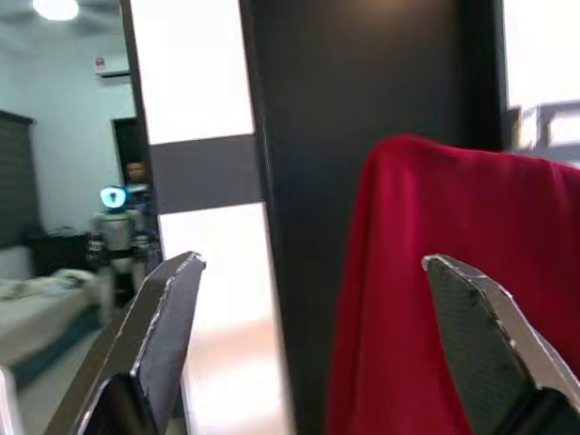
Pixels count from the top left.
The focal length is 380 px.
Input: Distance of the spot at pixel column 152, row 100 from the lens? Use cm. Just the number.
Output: 109.6
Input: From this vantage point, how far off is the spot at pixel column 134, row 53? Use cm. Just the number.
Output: 109.3
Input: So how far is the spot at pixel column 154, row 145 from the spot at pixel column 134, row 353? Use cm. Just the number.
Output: 112.3
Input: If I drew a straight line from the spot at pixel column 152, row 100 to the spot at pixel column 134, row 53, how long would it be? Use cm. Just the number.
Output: 14.9
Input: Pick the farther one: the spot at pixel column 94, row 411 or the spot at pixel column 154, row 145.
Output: spot at pixel column 154, row 145
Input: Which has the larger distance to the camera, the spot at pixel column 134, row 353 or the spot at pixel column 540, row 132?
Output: spot at pixel column 540, row 132
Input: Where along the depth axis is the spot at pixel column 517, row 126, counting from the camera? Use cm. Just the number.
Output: 118.6
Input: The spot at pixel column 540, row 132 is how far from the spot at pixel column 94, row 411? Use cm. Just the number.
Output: 142.7
